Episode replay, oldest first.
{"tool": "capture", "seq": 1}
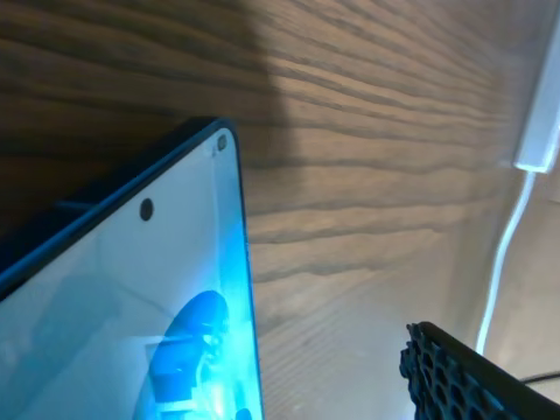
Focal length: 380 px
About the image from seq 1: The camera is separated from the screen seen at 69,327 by 6.8 cm.
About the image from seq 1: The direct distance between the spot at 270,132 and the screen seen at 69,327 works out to 7.2 cm.
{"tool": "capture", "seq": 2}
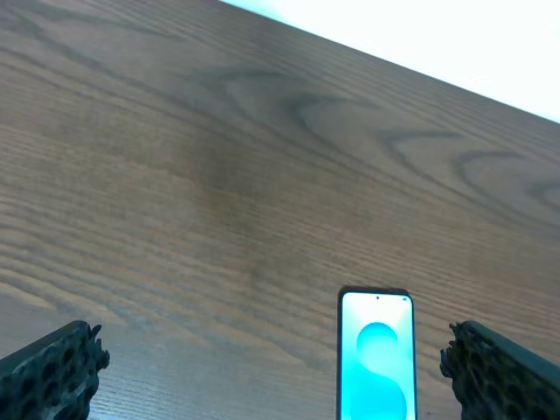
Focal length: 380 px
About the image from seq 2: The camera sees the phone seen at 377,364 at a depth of 35.4 cm.
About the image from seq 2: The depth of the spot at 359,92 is 43.3 cm.
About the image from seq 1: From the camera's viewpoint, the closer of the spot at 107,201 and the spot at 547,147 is the spot at 107,201.
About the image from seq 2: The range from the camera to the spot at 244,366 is 33.0 cm.
